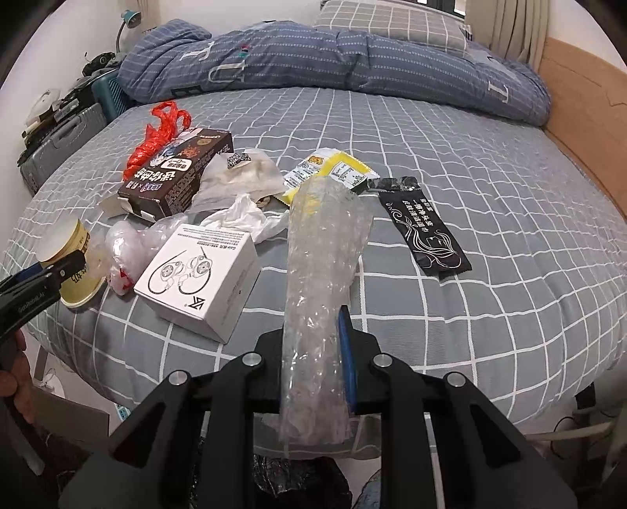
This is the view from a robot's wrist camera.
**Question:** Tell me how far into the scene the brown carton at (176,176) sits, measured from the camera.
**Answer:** Approximately 22.0 cm.

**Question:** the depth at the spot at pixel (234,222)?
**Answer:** I'd estimate 19.6 cm.

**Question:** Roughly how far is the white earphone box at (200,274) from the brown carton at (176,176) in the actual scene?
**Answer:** Roughly 15.0 cm in a straight line.

